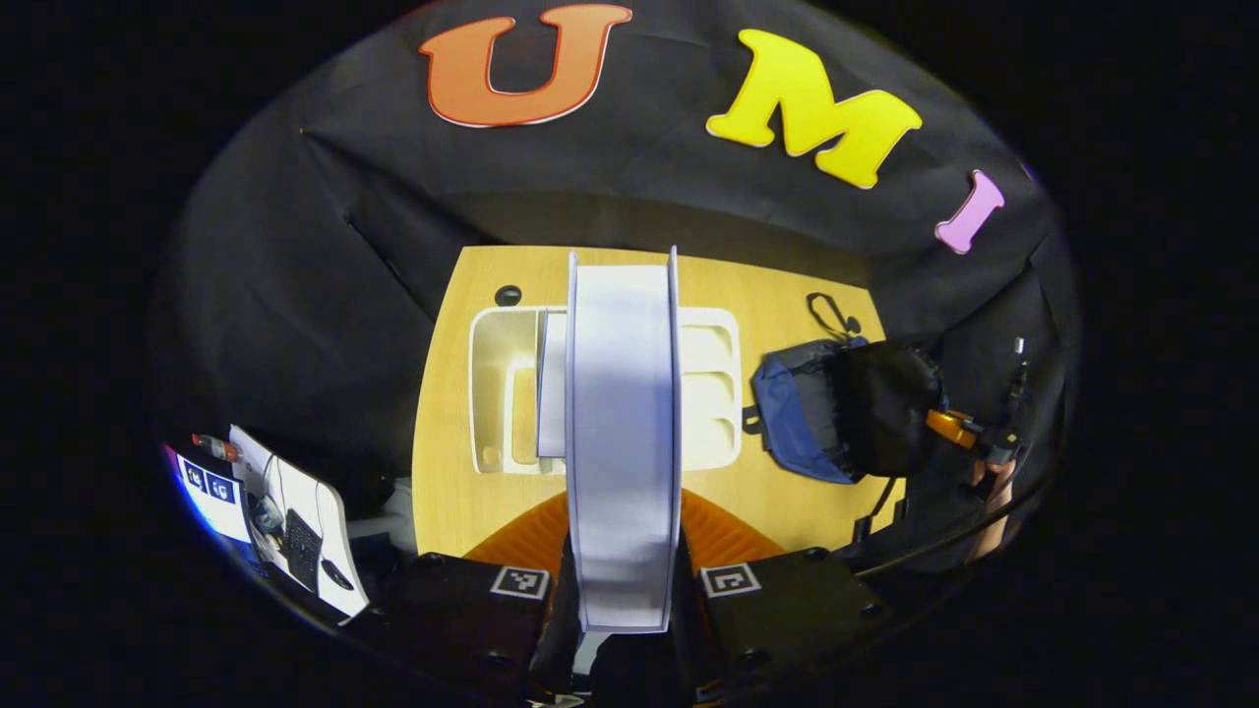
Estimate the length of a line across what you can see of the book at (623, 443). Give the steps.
Actual span ~ 3.9 cm
Opposite edges: (565, 445), (679, 442)
Span in pixels = sqrt((679 - 565)**2 + (445 - 442)**2) = 114 px
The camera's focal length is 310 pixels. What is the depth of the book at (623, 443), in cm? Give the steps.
Depth = focal length * actual span / span in pixels = 310 * 3.9 / 114 = 10.6 cm
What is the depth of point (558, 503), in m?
0.121
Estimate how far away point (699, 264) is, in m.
0.606
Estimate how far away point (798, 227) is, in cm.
45.5
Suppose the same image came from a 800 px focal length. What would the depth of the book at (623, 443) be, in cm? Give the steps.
Depth = focal length * actual span / span in pixels = 800 * 3.9 / 114 = 27.4 cm
